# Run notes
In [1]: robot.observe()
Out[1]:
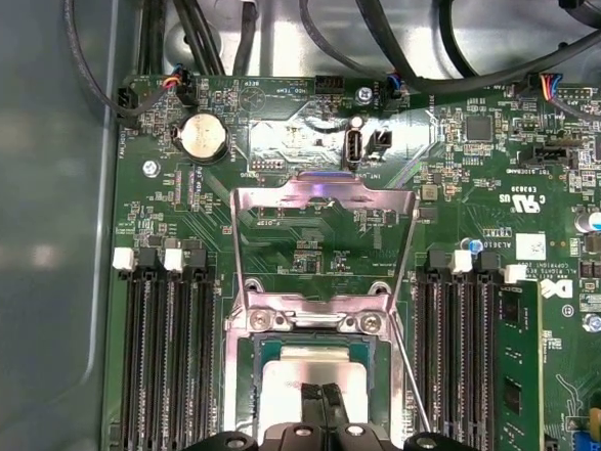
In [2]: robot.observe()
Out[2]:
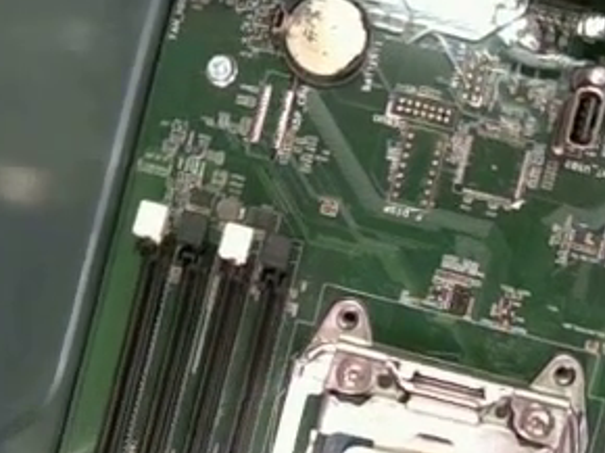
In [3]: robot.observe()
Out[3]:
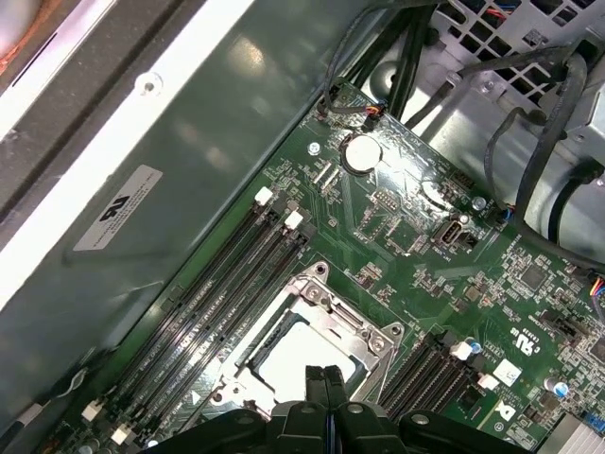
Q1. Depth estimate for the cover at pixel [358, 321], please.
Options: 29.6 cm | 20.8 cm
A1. 20.8 cm

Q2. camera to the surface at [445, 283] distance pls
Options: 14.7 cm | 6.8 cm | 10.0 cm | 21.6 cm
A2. 21.6 cm

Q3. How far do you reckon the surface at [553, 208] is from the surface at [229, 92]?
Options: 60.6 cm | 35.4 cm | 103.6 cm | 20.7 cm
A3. 20.7 cm

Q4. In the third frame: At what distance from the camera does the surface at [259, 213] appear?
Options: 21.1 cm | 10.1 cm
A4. 21.1 cm

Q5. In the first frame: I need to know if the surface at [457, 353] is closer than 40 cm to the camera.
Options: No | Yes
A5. Yes

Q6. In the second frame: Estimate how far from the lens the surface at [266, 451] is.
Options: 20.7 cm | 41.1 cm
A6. 20.7 cm

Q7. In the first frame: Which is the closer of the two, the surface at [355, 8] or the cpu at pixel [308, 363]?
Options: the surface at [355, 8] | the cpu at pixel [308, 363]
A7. the cpu at pixel [308, 363]

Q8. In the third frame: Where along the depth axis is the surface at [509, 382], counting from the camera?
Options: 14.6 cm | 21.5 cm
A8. 21.5 cm

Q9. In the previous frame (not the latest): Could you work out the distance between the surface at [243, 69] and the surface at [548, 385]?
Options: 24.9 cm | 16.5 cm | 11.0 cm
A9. 11.0 cm

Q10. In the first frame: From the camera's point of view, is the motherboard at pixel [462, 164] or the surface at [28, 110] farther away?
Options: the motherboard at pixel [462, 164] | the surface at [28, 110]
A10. the motherboard at pixel [462, 164]

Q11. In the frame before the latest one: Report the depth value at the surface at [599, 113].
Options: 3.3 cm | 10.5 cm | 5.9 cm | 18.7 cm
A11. 18.7 cm

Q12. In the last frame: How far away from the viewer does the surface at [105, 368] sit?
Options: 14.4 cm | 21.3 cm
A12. 21.3 cm

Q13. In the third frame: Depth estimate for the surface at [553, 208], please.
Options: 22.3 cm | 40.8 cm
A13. 22.3 cm

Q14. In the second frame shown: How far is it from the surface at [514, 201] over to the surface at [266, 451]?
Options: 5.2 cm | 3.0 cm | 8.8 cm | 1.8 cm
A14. 8.8 cm

